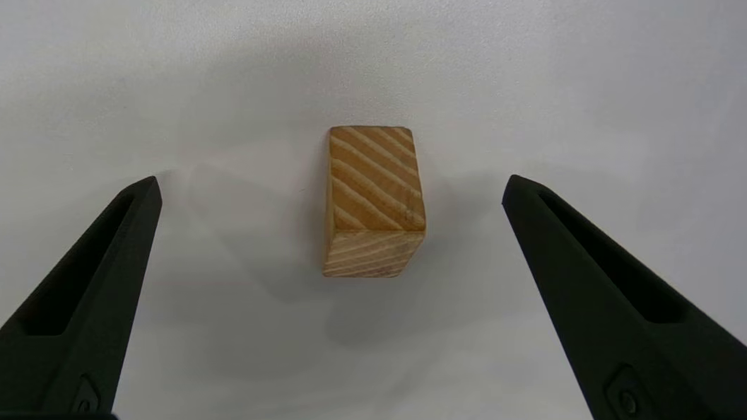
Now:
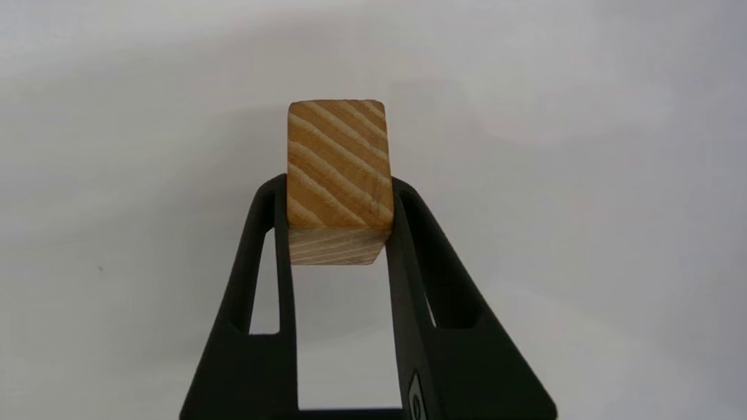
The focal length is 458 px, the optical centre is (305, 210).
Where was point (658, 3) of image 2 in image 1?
[717, 99]
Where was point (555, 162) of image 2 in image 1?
hidden
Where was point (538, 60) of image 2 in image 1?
[585, 161]
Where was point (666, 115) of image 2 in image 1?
[727, 218]
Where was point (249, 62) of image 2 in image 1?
[257, 166]
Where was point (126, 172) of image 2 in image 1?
hidden
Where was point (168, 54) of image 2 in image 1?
[162, 157]
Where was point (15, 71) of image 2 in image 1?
out of view
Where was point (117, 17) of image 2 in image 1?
[103, 117]
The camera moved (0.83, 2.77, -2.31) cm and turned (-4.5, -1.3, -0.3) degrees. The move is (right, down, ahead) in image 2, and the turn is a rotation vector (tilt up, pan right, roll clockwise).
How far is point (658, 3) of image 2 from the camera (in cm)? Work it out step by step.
Match in image 1: (717, 99)
Lens distortion: small
Corrected for the turn = (717, 99) rotated by (4.5, 1.3, 0.3) degrees = (747, 60)
Shift in x = 747 - 658 = 89 px
Pixels from centre = 747 - 305 = 442 px
Depth = (focal length * move right - pixels from centre * move ahead) / shift = (458 * 0.83 - 442 * (-2.31)) / 89 = (380.14 - (-1021.02)) / 89 = 1401.16 / 89 = 15.7 cm
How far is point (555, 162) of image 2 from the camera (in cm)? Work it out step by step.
Match in image 1: hidden, so can't triangulate
Estimated depth: about 17.6 cm
